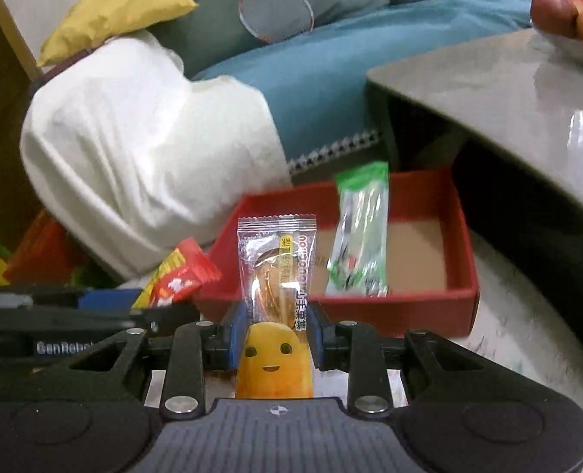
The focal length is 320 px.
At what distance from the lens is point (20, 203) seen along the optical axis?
3.817 feet

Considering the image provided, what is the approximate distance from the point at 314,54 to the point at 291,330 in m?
0.561

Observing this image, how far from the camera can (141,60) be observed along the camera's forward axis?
52.1 cm

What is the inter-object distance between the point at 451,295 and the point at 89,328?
9.34 inches

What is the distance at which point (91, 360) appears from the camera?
0.225 ft

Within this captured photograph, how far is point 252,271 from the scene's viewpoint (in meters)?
0.151

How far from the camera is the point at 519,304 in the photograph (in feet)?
0.836

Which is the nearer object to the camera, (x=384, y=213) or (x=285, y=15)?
(x=384, y=213)

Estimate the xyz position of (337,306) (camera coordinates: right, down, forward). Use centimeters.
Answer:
(3.9, 5.9, 26.6)

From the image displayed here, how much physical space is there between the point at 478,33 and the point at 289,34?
52.8 cm

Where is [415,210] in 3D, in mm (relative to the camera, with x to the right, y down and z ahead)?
(160, -33, 390)

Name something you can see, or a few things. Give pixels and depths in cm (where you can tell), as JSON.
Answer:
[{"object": "open red box", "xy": [421, 314], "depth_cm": 24.6}, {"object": "candy bag", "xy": [182, 277], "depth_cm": 19.6}, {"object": "clear snack packet", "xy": [276, 271]}]

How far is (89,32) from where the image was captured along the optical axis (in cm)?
49.5

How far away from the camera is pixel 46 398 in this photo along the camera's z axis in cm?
4.6

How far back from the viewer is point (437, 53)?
38.4 centimetres

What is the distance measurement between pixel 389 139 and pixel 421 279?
239 mm

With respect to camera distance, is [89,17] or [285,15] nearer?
[89,17]

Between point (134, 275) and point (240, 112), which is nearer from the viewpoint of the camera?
point (240, 112)
